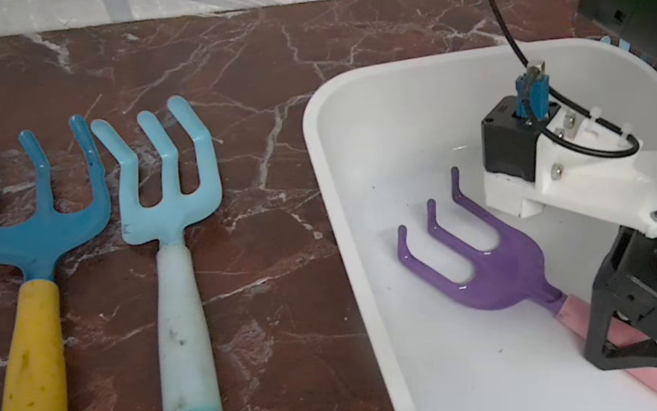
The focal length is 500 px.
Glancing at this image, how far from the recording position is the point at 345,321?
11.59 inches

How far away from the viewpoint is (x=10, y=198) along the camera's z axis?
0.369 m

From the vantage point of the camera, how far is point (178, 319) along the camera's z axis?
279 mm

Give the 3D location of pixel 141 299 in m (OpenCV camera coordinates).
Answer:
(-0.103, 0.052, 0.315)

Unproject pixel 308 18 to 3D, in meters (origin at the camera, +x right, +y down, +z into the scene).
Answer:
(-0.012, -0.159, 0.499)

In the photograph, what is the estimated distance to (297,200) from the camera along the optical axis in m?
0.356

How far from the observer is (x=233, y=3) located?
0.540m

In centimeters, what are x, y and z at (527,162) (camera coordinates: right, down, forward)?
(9.3, -1.9, 22.2)

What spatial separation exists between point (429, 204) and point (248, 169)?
13.0cm

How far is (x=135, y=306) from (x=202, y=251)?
47mm

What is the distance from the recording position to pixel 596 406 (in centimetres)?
24.5

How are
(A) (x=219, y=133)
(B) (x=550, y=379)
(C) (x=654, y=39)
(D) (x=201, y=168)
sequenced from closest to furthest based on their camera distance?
(C) (x=654, y=39)
(B) (x=550, y=379)
(D) (x=201, y=168)
(A) (x=219, y=133)

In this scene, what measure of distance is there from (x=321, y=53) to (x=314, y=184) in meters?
0.149

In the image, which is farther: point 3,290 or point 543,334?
point 3,290

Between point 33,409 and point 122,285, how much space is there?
0.268 feet

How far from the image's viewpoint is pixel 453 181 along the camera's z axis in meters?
0.350

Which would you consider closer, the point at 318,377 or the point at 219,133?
the point at 318,377

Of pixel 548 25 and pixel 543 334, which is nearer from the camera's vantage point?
pixel 543 334

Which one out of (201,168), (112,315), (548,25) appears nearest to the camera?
(112,315)

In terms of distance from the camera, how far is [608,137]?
8.34 inches

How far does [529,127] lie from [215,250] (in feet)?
0.668

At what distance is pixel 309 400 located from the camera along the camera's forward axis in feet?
0.876

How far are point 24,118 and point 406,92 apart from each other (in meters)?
0.273
